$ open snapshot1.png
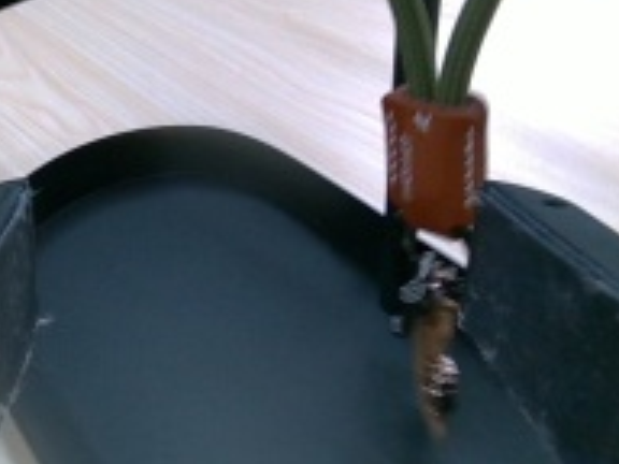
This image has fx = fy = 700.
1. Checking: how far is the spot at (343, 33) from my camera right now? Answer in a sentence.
Its depth is about 45.4 cm.
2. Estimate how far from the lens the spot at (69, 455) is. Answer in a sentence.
It's roughly 24.0 cm from the lens.
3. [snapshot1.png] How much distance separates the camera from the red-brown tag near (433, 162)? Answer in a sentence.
That's 16.9 cm.
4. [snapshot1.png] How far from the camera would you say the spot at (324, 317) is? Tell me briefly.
Approximately 28.6 cm.
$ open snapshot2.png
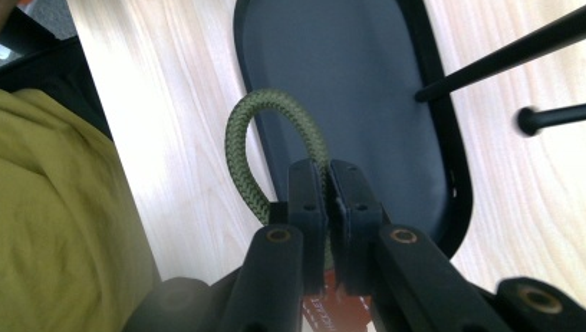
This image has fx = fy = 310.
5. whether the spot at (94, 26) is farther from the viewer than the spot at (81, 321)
no
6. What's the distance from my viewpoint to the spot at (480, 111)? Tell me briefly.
About 27.7 cm.
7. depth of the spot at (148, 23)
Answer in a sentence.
The depth is 27.5 cm.
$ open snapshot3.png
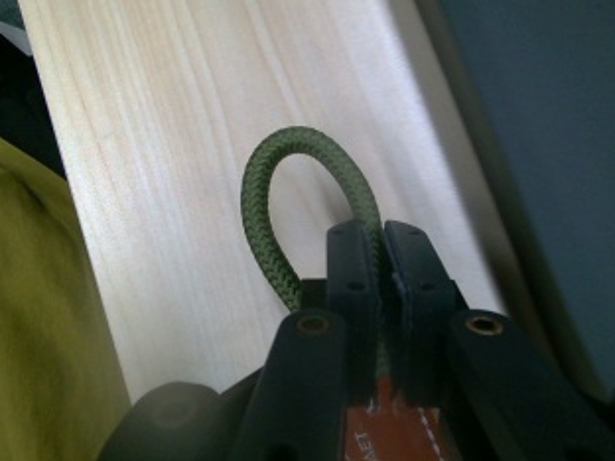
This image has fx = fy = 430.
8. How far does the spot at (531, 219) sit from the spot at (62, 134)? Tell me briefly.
Roughly 16.1 cm in a straight line.
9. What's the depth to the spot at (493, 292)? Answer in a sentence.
The spot at (493, 292) sits about 12.3 cm away.
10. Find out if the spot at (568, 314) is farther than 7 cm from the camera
yes
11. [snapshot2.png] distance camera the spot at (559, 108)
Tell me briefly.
26.7 cm or so.
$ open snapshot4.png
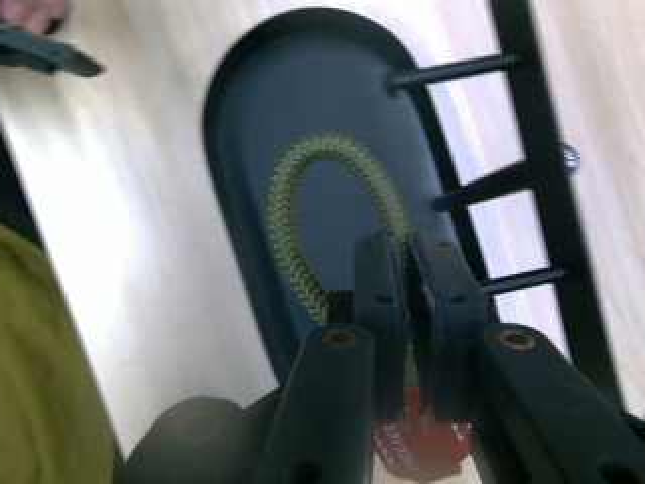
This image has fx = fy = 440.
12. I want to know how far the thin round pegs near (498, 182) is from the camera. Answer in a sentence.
It's roughly 18.0 cm from the lens.
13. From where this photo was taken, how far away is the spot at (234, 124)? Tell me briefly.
31.3 cm from the camera.
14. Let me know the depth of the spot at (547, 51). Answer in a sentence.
It's 30.2 cm away.
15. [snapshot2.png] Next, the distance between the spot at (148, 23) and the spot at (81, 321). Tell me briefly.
About 30.1 cm, straight-line.
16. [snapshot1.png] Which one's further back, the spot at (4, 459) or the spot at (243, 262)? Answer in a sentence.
The spot at (243, 262) lies farther out.
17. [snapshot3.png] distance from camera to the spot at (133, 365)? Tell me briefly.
14.5 cm, roughly.
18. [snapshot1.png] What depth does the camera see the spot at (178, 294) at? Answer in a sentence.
That's 29.4 cm.
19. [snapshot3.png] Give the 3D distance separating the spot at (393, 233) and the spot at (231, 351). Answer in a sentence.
I get 7.2 cm.
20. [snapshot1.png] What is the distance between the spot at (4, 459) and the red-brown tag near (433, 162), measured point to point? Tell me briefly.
Somewhere around 18.2 cm.
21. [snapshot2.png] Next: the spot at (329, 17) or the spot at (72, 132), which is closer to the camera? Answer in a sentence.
The spot at (329, 17) is closer.
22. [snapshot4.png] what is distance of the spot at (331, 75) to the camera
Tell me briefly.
Estimated at 30.9 cm.
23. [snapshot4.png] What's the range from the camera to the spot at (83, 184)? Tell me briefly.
About 32.3 cm.
